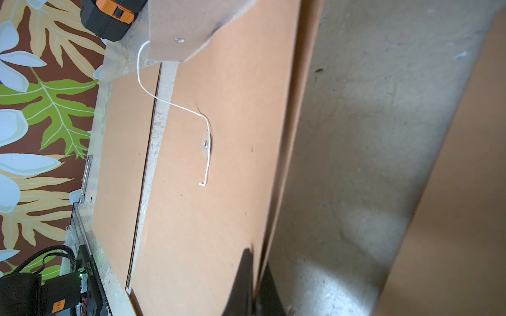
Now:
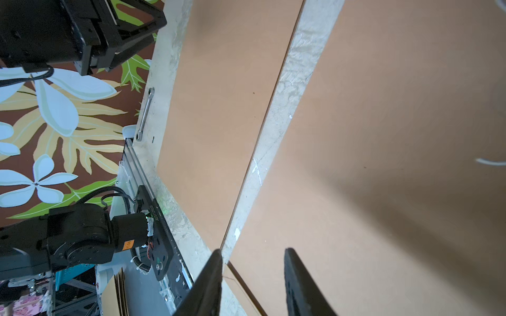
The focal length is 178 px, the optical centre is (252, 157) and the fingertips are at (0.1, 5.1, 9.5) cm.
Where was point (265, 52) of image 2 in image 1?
[143, 125]
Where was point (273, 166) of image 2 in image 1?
[149, 203]
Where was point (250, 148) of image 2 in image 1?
[139, 194]
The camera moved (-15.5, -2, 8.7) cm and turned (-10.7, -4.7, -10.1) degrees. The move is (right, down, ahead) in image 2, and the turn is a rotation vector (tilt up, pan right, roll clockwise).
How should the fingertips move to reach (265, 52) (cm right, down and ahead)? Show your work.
Same point in image 1: (143, 125)
Lens distortion: small
Corrected for the turn = (143, 125) rotated by (10.7, 4.7, 10.1) degrees = (166, 73)
Disparity in x = 166 − 265 = -99 px
Pixels from centre = 166 − 252 = -86 px
Depth = (focal length × move right − pixels from centre × move ahead) ÷ disparity = (178 × (-15.5) − (-86) × 8.7) ÷ (-99) = (-2759 − (-748.2)) ÷ (-99) = -2010.8 ÷ (-99) = 20.3 cm
Right of the camera ≈ 1.6 cm
Down from the camera ≈ -11.2 cm
From the fingertips = (right, down, depth) − fingertips = (1.6, -11.2, 20.3) − (0.1, 5.1, 9.5) = (1.5, -16.3, 10.8) cm
If I closed now, would that point be between the fingertips? no
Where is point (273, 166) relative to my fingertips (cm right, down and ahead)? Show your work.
Same point in image 1: (149, 203)
Lens distortion: small
Corrected for the turn = (149, 203) rotated by (10.7, 4.7, 10.1) degrees = (166, 152)
Disparity in x = 166 − 273 = -107 px
Pixels from centre = 166 − 252 = -86 px
Depth = (focal length × move right − pixels from centre × move ahead) ÷ disparity = (178 × (-15.5) − (-86) × 8.7) ÷ (-107) = (-2759 − (-748.2)) ÷ (-107) = -2010.8 ÷ (-107) = 18.8 cm
Right of the camera = (x − centre x) × depth ÷ focal length = (273 − 252) × 18.8 ÷ 178 = 2.2 cm
Down from the camera = (y − centre y) × depth ÷ focal length = (166 − 157) × 18.8 ÷ 178 = 1.0 cm
From the fingertips = (right, down, depth) − fingertips = (2.2, 1.0, 18.8) − (0.1, 5.1, 9.5) = (2.1, -4.1, 9.3) cm
If I closed now, would that point be between the fingertips? no
